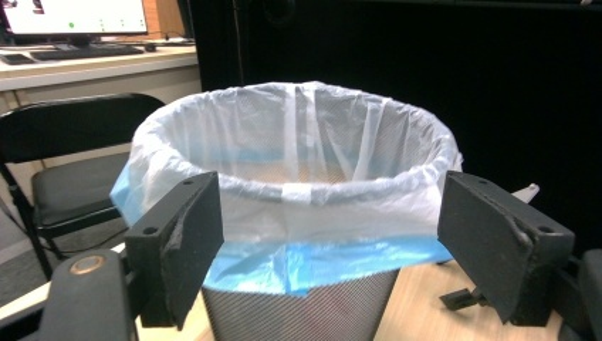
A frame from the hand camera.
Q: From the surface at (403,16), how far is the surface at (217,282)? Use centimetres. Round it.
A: 128 centimetres
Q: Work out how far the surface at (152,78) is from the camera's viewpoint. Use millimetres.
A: 1556 millimetres
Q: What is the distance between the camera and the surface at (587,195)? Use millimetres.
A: 1068 millimetres
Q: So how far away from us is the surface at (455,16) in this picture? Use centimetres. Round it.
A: 108 centimetres
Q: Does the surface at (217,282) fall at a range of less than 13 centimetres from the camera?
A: nope
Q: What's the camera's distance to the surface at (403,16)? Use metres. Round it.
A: 1.17 metres
